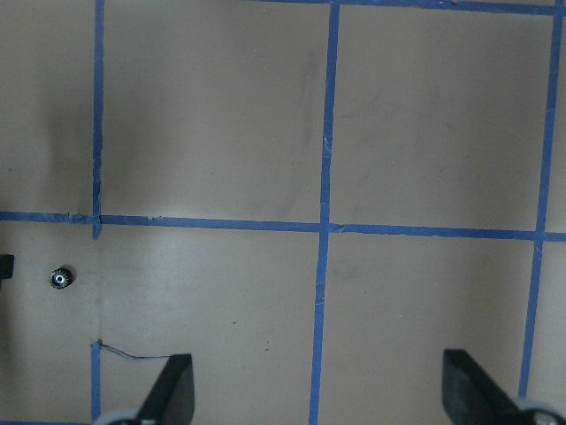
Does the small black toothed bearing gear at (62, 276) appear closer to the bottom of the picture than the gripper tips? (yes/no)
No

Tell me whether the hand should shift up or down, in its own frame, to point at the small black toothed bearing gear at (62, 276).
Down

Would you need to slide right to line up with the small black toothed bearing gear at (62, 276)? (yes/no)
No

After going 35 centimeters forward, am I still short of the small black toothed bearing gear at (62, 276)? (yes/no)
No

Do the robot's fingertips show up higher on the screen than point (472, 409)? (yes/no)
Yes

